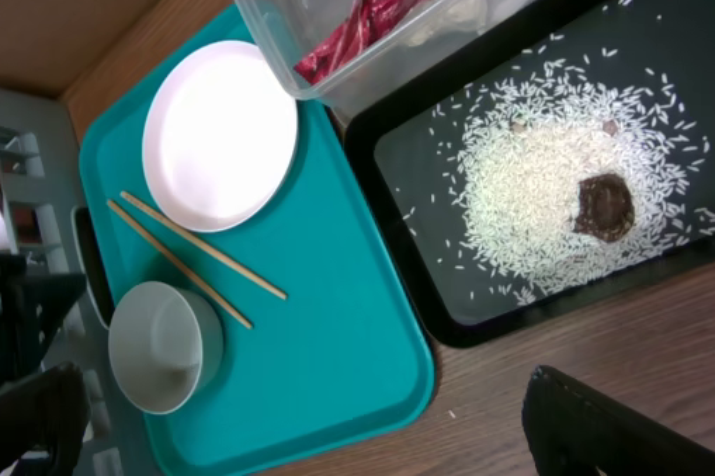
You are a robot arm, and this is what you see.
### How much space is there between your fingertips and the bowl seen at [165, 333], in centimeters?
40.8 cm

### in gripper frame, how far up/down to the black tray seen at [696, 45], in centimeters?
Up 5.4 cm

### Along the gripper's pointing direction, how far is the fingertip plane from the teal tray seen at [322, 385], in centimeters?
22.3 cm

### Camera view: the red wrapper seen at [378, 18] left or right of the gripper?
Right

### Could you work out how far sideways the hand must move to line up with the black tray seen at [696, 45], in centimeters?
Right 24.4 cm

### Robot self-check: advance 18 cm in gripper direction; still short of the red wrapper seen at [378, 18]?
Yep

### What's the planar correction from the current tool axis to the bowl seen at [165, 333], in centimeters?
Left 14.5 cm, down 22.8 cm

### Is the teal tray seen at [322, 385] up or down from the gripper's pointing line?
Down

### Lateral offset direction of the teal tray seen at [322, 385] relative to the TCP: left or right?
Right

